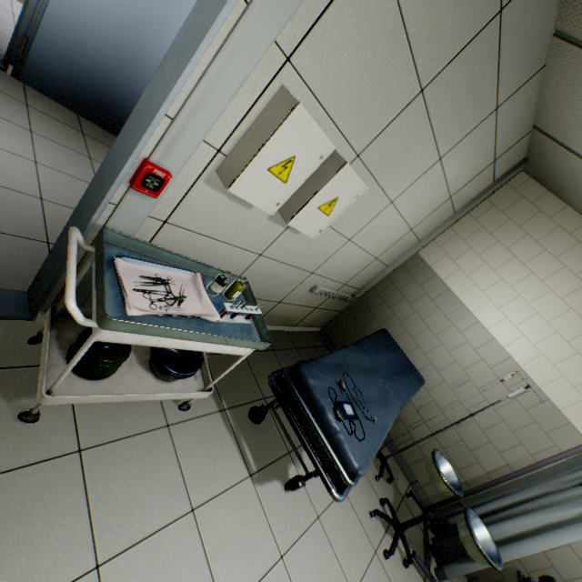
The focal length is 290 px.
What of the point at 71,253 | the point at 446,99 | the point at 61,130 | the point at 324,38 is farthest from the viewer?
the point at 61,130

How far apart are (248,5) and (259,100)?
0.32 m

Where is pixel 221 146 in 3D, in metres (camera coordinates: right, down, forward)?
(-0.34, -0.70, 1.41)

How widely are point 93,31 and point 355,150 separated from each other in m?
3.29

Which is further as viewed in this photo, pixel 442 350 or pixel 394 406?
pixel 442 350

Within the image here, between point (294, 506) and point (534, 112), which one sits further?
point (534, 112)

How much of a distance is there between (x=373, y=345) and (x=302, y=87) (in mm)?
2507

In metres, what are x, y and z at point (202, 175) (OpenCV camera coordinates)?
(-0.45, -0.59, 1.48)

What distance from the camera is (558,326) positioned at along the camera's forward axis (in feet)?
10.1

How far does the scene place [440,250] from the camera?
3.79 metres

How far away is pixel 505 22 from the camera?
1.62m

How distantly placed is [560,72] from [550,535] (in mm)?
3410

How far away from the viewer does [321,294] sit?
132 inches

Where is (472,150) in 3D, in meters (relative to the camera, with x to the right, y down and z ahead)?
(1.58, -1.22, 2.53)

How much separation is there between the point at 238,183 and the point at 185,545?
191 cm

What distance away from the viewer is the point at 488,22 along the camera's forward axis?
5.14 feet

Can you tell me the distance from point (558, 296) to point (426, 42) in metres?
3.01

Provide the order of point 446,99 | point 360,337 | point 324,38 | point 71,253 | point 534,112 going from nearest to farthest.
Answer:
point 71,253 < point 324,38 < point 446,99 < point 534,112 < point 360,337

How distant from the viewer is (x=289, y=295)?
3096 mm

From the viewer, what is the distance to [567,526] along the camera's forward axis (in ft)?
7.25

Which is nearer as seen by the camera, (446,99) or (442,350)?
(446,99)

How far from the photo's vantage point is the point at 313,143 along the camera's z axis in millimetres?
1443

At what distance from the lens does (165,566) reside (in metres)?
1.43
